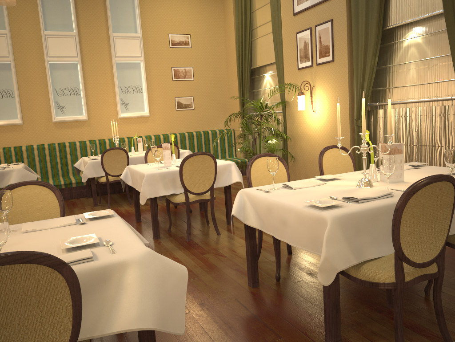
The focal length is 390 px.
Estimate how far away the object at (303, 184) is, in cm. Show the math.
Endpoints: (283, 187), (321, 181)
Actual size: about 28.5 cm
Apparent size = sqrt((321 - 283)^2 + (187 - 181)^2) = 38 px
Depth = focal length * actual size / apparent size = 390 * 28.5 / 38 = 292.5 cm
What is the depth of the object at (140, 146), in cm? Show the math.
Endpoints: (139, 137), (141, 153)
Actual size: about 28.0 cm
Apparent size = sqrt((141 - 139)^2 + (153 - 137)^2) = 16 px
Depth = focal length * actual size / apparent size = 390 * 28.0 / 16 = 682.5 cm
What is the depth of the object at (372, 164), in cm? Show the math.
Endpoints: (366, 129), (373, 182)
Actual size: about 38.6 cm
Apparent size = sqrt((373 - 366)^2 + (182 - 129)^2) = 53 px
Depth = focal length * actual size / apparent size = 390 * 38.6 / 53 = 284.0 cm
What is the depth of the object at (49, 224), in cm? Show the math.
Endpoints: (22, 228), (75, 219)
Actual size: about 30.4 cm
Apparent size = sqrt((75 - 22)^2 + (228 - 219)^2) = 54 px
Depth = focal length * actual size / apparent size = 390 * 30.4 / 54 = 219.6 cm
